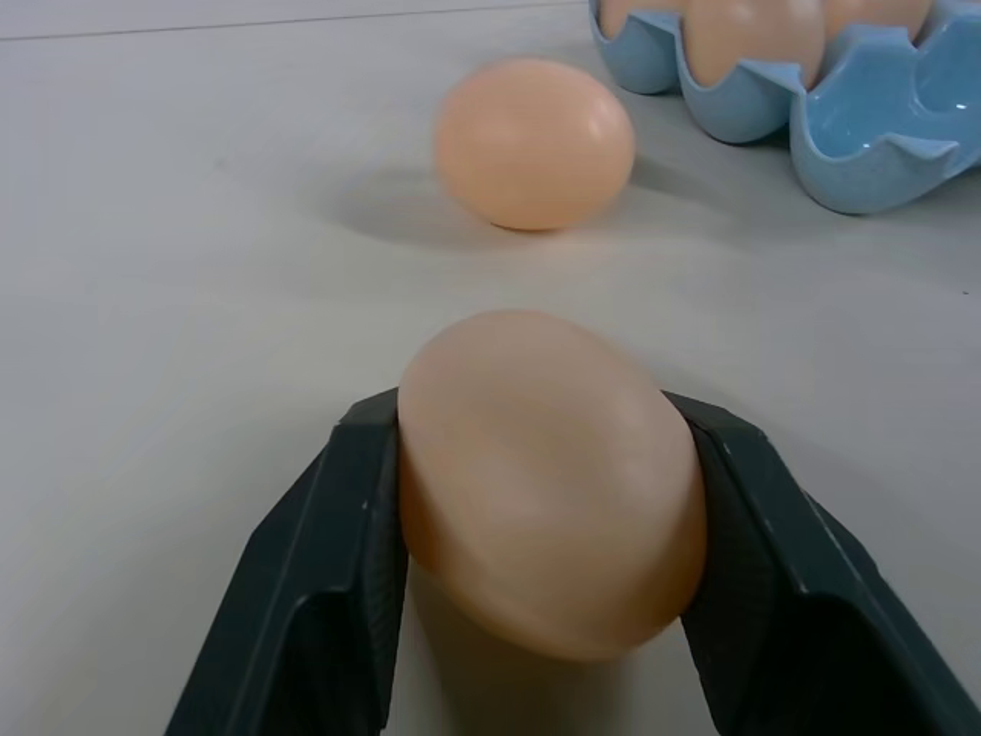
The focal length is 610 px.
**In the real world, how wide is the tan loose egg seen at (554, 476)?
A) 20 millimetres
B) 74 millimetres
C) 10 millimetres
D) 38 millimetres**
D

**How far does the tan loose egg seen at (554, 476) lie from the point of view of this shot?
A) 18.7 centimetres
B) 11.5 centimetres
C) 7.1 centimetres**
C

